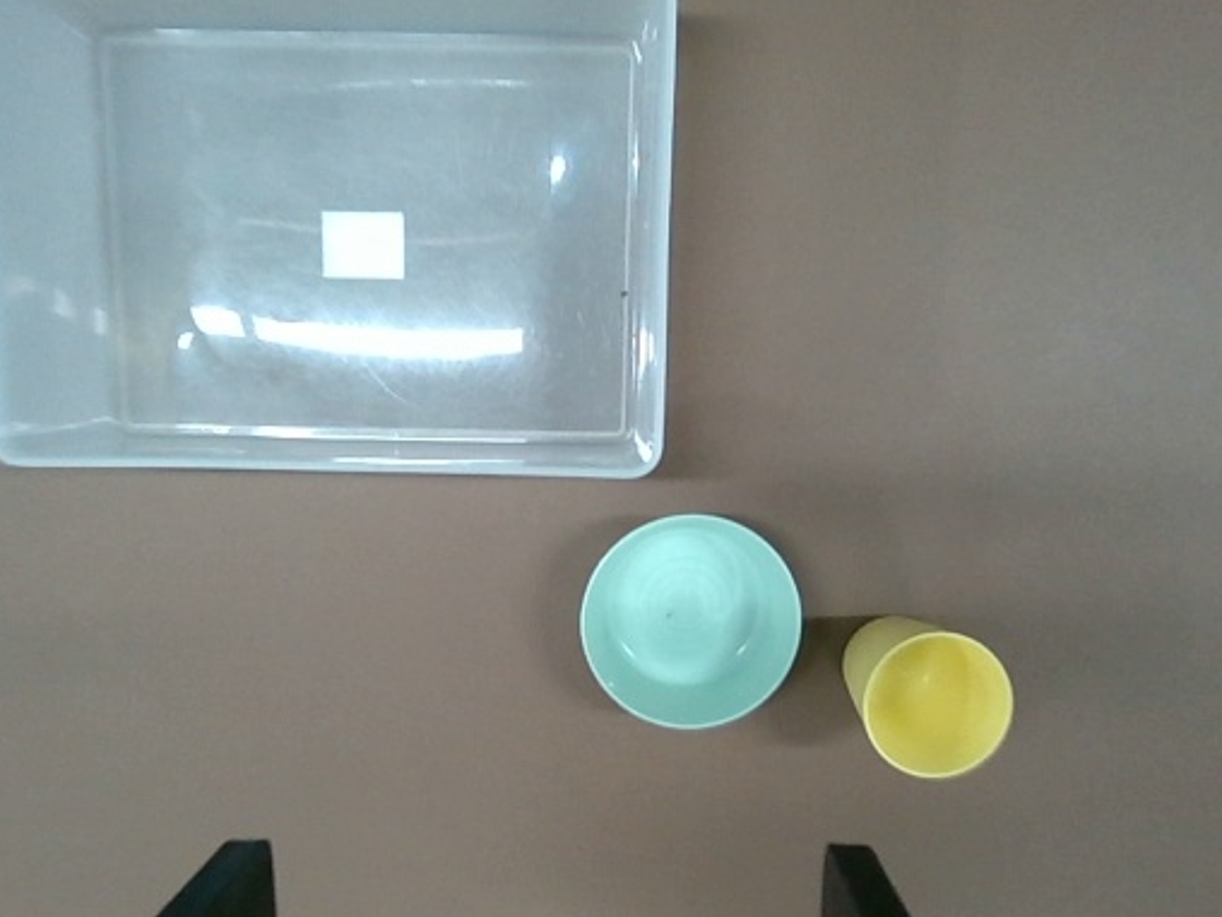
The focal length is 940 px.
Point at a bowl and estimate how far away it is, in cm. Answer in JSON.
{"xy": [691, 619], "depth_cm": 54.8}
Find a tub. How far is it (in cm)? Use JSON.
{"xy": [313, 225], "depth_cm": 51.3}
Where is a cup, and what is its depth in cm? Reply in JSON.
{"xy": [929, 701], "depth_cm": 51.9}
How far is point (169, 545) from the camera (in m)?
0.54
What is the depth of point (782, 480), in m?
0.54
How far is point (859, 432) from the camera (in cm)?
53.2
